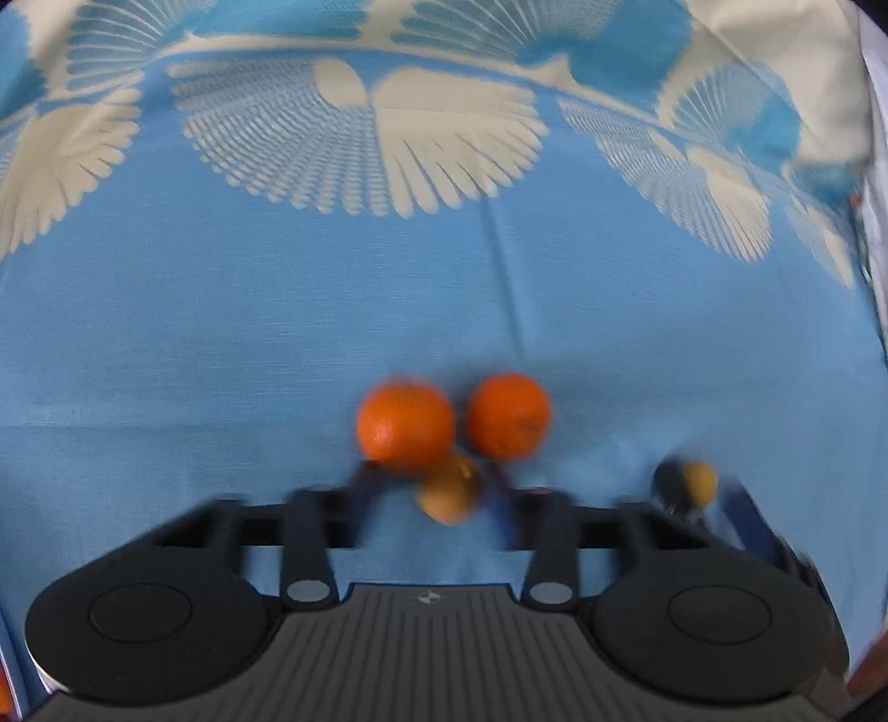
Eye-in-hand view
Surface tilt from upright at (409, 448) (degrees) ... 60°
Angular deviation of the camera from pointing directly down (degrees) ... 24°
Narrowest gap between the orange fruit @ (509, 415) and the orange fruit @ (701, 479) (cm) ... 7.6 cm
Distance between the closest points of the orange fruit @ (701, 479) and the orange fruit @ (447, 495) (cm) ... 10.2 cm
